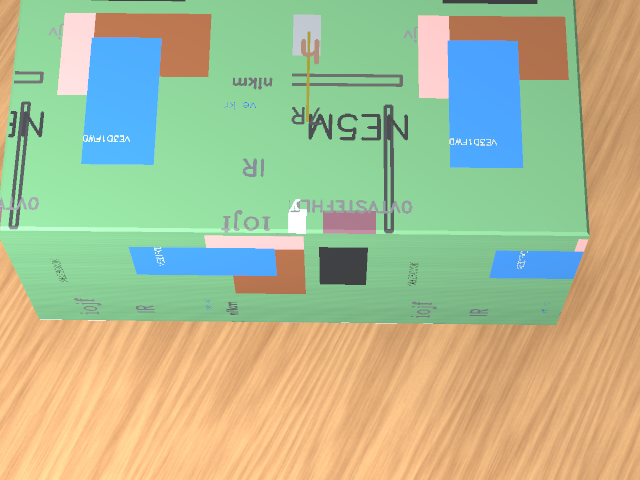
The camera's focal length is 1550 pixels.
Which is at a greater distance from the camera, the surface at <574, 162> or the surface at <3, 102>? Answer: surface at <3, 102>
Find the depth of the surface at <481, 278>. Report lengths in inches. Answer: 17.2
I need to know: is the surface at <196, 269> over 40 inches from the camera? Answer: no
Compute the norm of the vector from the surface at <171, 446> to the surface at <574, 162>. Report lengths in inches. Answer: 5.7
